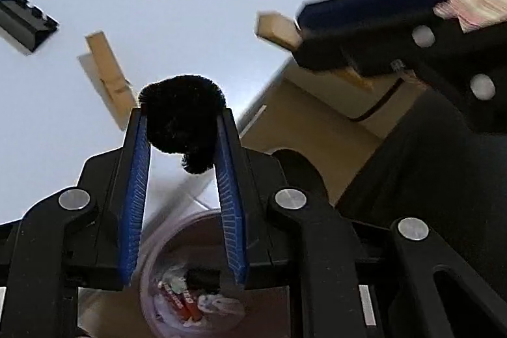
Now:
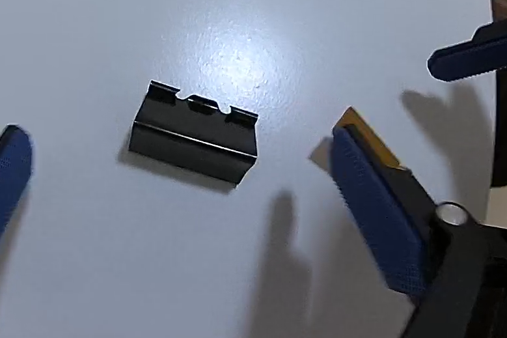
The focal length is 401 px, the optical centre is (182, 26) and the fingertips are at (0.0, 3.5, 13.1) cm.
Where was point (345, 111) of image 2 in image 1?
[96, 32]
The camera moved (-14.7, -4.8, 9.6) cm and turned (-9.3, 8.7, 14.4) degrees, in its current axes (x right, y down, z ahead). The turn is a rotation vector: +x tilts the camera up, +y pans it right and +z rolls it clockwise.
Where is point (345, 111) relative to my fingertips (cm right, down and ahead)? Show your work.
Match in image 1: (96, 32)
Lens distortion: large, but it has little effect on this depth
Corrected for the turn = (96, 32) rotated by (9.3, -8.7, -14.4) degrees = (25, -4)
Disparity in x = 25 - 345 = -320 px
Pixels from centre = 25 - 182 = -157 px
Depth = (focal length × move right - pixels from centre × move ahead) / disparity = (401 × (-14.7) - (-157) × 9.6) / (-320) = (-5894.7 - (-1507.2)) / (-320) = -4387.5 / (-320) = 13.7 cm
Right of the camera ≈ 6.0 cm
Down from the camera ≈ 3.2 cm
Offset = (right, down, depth) - fingertips = (6.0, 3.2, 13.7) - (0.0, 3.5, 13.1) = (6.0, -0.3, 0.6) cm
If I closed now, would that point be between the fingertips? no
